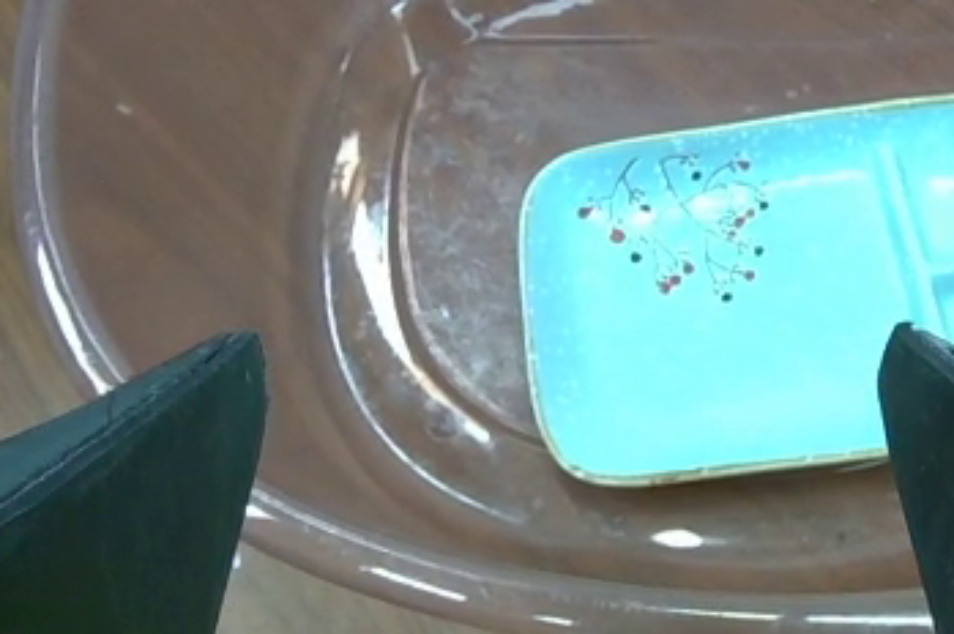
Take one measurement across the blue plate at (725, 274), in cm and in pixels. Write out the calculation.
Physical size ≈ 13.5 cm
Opposite edges: (809, 116), (855, 460)
Apparent size = √((855 - 809)² + (460 - 116)²) = 347 px
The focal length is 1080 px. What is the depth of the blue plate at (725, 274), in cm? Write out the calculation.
Depth = focal length · physical size / apparent size = 1080 · 13.5 / 347 = 42.0 cm
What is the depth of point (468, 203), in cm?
44.7
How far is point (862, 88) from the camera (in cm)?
45.6
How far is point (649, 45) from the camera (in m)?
0.47
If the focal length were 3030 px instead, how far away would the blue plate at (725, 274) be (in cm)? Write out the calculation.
Depth = focal length · physical size / apparent size = 3030 · 13.5 / 347 = 117.9 cm
